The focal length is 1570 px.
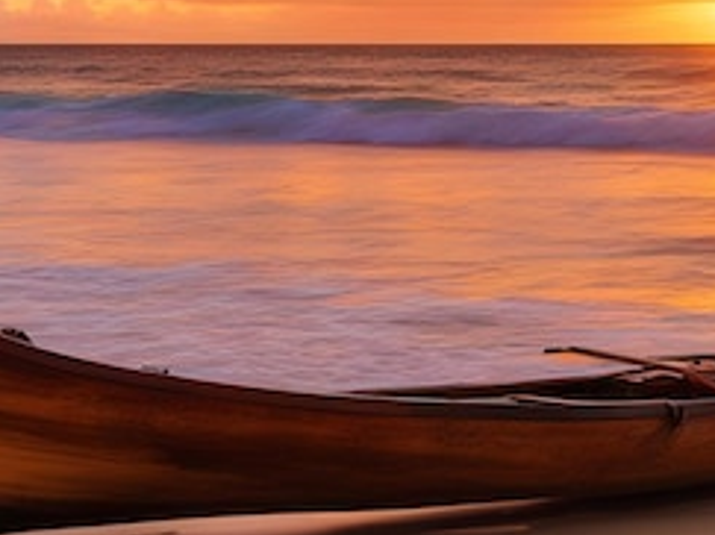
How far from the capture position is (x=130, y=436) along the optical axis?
432 cm

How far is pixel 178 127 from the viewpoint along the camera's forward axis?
1340 inches

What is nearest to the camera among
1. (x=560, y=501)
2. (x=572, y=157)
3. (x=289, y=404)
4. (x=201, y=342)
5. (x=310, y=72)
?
(x=289, y=404)

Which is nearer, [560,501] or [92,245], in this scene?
[560,501]

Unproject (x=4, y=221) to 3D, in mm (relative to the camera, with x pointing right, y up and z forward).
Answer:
(-3571, 461, 16320)

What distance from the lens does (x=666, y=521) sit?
17.3 feet

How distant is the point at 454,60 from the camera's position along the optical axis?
6162cm

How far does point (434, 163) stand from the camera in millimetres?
25798

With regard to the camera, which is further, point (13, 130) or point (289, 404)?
point (13, 130)

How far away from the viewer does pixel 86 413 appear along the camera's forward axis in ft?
14.0

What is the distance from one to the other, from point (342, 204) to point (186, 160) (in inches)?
333

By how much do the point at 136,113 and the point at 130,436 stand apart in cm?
3264

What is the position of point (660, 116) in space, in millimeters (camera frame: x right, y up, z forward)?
(5973, 2994, 30597)

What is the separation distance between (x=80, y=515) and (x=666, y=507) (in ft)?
6.92

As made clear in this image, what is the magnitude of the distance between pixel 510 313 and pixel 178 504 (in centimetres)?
620

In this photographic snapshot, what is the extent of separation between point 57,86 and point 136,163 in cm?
2222

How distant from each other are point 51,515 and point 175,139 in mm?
28258

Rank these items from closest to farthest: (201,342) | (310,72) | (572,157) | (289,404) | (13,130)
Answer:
(289,404) → (201,342) → (572,157) → (13,130) → (310,72)

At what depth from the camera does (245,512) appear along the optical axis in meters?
4.57

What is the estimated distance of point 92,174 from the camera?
22701 mm

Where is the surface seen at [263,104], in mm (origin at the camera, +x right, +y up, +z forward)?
(-2089, 3656, 35501)

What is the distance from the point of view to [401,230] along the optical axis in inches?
615

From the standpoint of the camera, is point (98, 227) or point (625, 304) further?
point (98, 227)
